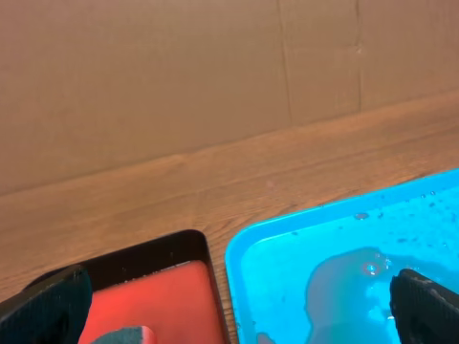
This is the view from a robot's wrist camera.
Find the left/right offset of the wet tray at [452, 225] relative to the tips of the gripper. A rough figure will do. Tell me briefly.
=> 219 millimeters to the right, approximately.
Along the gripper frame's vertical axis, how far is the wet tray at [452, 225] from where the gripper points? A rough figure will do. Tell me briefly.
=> It's 117 millimeters down.
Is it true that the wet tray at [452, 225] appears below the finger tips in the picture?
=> No.
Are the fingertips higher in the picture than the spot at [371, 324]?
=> Yes.
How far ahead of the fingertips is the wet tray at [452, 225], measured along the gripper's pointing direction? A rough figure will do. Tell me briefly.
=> Something like 194 millimeters.
